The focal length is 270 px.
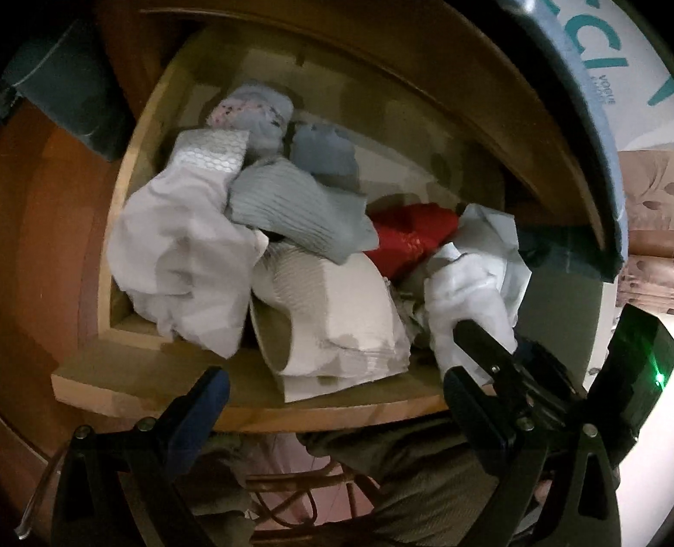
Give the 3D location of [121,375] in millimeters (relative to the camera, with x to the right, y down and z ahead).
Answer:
(-122, 56, 104)

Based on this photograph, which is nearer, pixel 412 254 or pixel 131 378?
pixel 131 378

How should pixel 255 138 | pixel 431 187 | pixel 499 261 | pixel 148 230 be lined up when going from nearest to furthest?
pixel 148 230 → pixel 255 138 → pixel 499 261 → pixel 431 187

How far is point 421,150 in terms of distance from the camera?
11.80 inches

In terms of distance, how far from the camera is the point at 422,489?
0.627 feet

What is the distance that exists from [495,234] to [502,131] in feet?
0.363

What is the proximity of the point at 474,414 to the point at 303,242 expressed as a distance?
0.131 m

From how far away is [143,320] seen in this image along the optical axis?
0.503 feet

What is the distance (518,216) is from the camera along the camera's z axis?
30.1 cm

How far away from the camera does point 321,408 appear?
0.131 meters

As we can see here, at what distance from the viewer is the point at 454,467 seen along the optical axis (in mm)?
195

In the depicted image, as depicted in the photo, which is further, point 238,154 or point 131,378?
point 238,154

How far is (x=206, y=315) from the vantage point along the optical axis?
0.134m

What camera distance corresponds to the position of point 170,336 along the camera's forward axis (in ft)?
0.470

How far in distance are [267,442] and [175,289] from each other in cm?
54.3

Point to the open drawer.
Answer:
[236,405]

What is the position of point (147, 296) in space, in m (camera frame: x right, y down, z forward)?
(-0.122, 0.013, 0.138)

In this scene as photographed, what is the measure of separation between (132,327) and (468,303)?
23.3 cm
